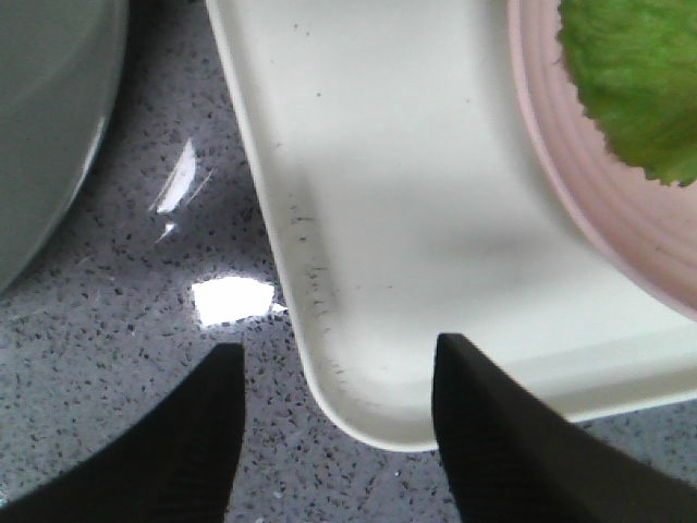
(1) Is point (623,100) farther from the camera than point (106,385), or is it the other way around?
Solution: point (106,385)
(2) Which is farther from the spot the photo was taken from, point (667,484) or point (595,134)?
Solution: point (595,134)
(3) how far away is point (595,134) from point (611,417)
Use mm.
Solution: 99
